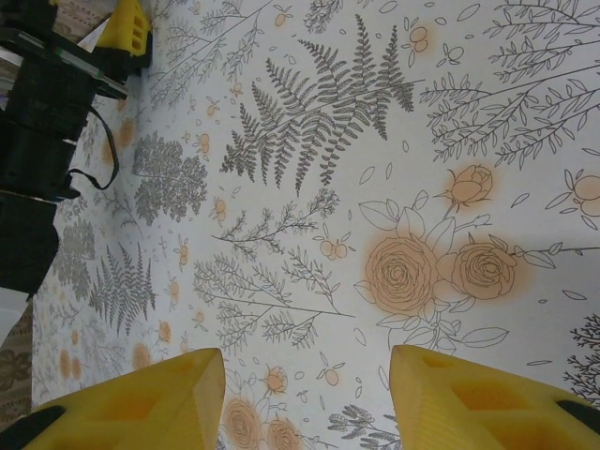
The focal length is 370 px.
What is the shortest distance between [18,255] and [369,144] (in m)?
0.283

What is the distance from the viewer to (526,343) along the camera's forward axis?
156 millimetres

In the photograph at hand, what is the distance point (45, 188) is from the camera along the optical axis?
296 millimetres

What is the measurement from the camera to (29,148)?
0.929 ft

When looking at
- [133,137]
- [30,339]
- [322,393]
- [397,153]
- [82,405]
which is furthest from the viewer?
[30,339]

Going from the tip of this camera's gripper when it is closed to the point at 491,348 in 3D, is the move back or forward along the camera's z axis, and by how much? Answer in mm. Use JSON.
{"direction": "forward", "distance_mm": 71}

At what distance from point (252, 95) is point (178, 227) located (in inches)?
5.29

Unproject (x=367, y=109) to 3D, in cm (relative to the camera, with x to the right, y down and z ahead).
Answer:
(3.7, -6.5, 20.7)

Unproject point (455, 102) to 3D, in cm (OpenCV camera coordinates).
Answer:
(7.4, -5.9, 17.6)

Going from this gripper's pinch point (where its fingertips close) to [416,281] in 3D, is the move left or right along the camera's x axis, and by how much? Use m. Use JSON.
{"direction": "right", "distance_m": 0.057}

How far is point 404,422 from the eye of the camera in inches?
3.32

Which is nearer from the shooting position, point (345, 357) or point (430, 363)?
point (430, 363)

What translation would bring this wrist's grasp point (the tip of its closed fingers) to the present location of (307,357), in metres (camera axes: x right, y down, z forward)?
(0.002, 0.048, 0.138)

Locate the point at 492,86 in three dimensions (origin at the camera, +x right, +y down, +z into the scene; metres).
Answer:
(0.087, -0.063, 0.166)

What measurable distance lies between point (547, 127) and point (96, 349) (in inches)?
19.03

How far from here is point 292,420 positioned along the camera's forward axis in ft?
0.779

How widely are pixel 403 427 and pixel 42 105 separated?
1.099 feet

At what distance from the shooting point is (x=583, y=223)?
144 millimetres

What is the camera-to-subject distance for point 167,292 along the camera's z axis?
1.096ft

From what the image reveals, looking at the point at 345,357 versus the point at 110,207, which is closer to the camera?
the point at 345,357

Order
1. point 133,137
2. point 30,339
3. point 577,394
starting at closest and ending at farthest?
1. point 577,394
2. point 133,137
3. point 30,339

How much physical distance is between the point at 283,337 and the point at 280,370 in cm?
2.3

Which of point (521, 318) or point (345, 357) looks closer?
point (521, 318)

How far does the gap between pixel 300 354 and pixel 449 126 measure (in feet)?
0.528

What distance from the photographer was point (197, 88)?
0.309m

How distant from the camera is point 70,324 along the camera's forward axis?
1.580 feet

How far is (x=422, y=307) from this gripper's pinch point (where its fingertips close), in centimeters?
11.0
